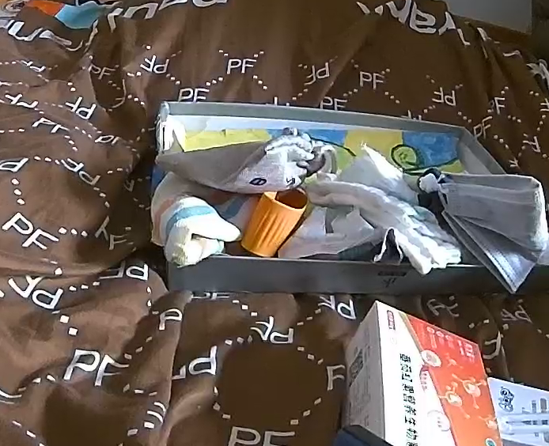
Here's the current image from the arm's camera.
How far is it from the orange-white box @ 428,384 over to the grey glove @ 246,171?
17.7 centimeters
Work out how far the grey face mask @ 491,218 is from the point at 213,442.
27.7 centimeters
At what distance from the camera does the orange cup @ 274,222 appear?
40.7 centimeters
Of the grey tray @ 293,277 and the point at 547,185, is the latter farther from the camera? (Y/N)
Y
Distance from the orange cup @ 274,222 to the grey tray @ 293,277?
4.6 centimeters
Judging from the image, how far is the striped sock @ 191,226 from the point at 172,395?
11.6 centimeters
